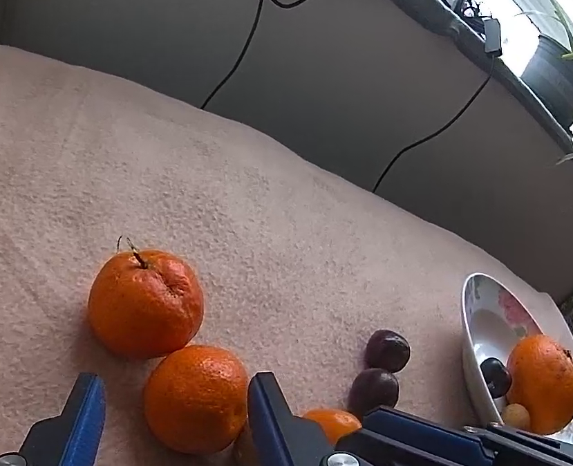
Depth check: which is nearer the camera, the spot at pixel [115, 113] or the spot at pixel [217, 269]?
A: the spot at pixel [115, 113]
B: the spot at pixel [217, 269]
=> B
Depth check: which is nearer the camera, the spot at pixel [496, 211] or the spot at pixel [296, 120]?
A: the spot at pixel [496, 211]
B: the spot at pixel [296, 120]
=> B
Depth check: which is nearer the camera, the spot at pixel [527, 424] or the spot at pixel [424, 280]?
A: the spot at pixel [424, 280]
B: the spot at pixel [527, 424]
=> B
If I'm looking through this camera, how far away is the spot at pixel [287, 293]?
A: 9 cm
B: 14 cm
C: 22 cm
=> C
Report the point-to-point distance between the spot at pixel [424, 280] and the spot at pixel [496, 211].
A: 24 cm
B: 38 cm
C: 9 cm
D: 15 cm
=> B
